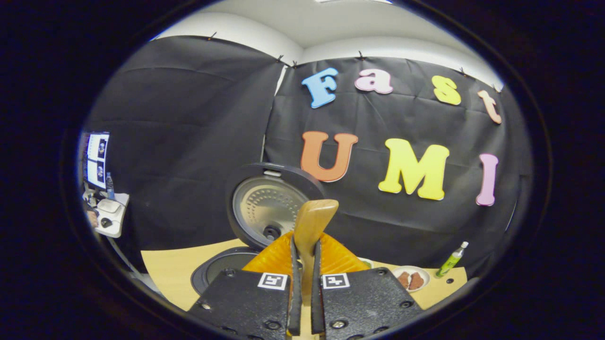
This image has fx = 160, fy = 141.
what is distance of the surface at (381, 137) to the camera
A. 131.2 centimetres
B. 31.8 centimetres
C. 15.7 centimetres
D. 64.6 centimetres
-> D
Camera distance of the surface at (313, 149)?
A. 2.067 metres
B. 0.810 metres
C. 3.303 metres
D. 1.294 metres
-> B
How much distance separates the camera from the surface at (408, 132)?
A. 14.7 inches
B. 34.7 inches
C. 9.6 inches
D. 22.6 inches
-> D
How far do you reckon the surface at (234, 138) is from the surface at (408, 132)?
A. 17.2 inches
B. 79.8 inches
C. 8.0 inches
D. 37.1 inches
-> D
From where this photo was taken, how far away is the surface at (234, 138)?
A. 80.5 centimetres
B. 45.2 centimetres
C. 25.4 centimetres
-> A
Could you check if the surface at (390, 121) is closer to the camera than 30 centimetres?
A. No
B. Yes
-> A
